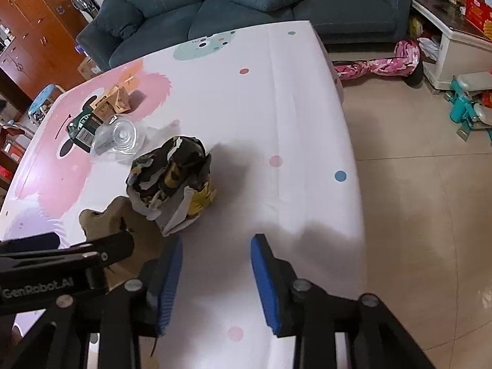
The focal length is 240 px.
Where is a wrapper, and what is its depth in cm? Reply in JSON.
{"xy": [173, 178], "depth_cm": 17.5}
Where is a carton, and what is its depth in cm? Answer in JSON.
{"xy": [82, 128], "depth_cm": 29.1}
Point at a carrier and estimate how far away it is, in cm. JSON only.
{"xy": [115, 221], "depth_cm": 18.0}
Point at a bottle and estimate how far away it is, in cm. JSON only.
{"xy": [119, 139], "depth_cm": 22.6}
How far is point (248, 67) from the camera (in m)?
0.288
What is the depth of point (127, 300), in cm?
6.9
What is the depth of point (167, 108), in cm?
29.8
